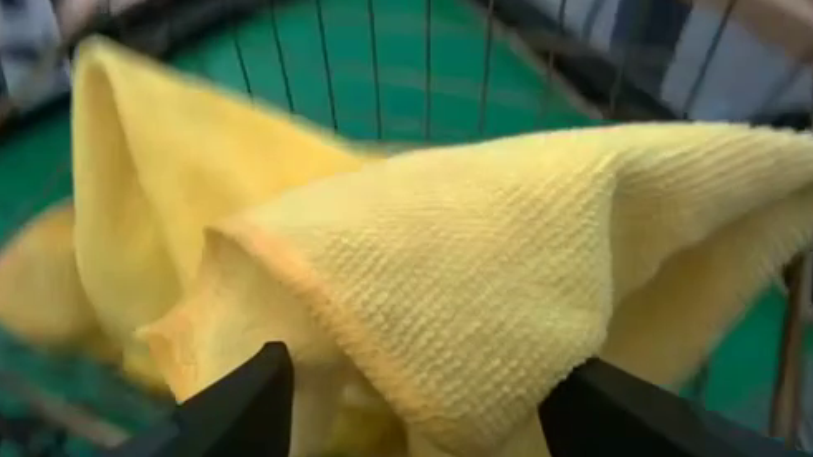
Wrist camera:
The cloth at (447,269) lies at roughly 9 centimetres from the camera.
